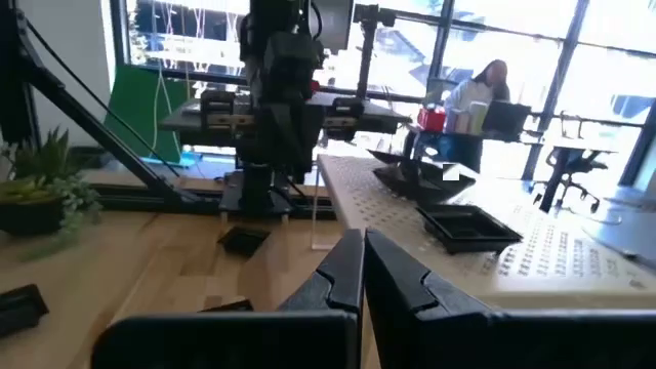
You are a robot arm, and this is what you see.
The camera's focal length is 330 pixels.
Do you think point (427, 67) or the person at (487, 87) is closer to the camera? The person at (487, 87)
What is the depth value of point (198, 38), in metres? Roughly 3.00 meters
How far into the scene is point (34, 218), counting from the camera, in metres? Roughly 0.44 meters
